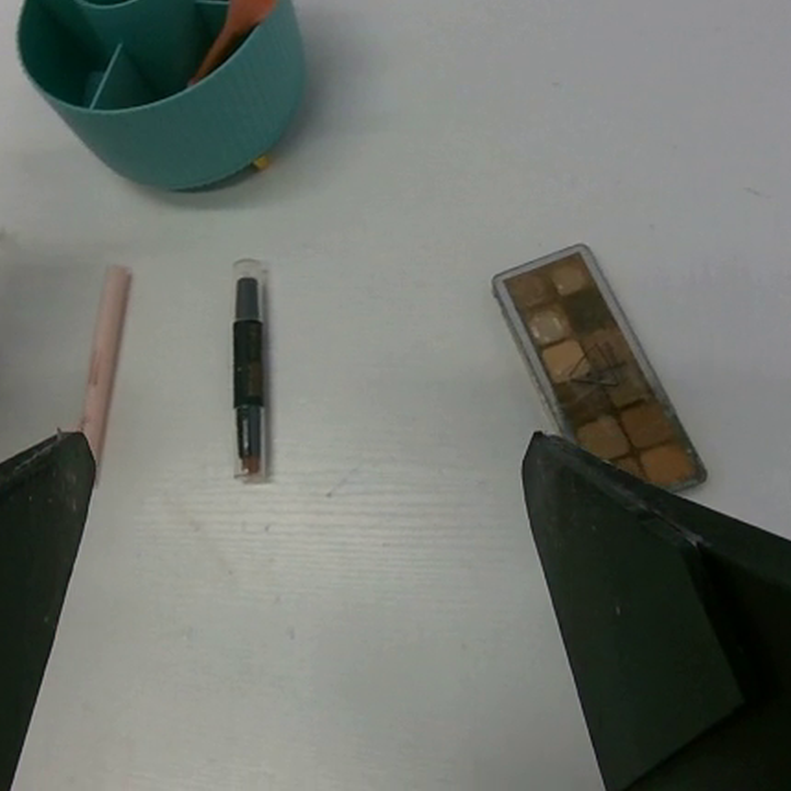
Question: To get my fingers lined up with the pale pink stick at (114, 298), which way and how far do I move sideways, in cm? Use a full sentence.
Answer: The left-right offset of the pale pink stick at (114, 298) with respect to the end effector is 11.2cm left.

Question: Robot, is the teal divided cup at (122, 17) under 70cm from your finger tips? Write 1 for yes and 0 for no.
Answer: 1

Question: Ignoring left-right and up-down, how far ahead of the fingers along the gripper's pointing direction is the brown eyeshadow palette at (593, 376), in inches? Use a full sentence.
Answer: The approach depth from the fingertips to the brown eyeshadow palette at (593, 376) is about 5.4in.

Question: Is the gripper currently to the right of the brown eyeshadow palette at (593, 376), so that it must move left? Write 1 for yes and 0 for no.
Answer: 0

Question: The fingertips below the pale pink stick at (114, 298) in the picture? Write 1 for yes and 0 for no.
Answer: 1.

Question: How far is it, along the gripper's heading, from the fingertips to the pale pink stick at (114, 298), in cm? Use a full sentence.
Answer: Ignoring sideways offset, the pale pink stick at (114, 298) is ahead of the fingertips along the tool axis by 21.8cm.

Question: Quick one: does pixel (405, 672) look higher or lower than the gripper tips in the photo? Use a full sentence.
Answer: In the photo, pixel (405, 672) appears lower than the gripper tips.

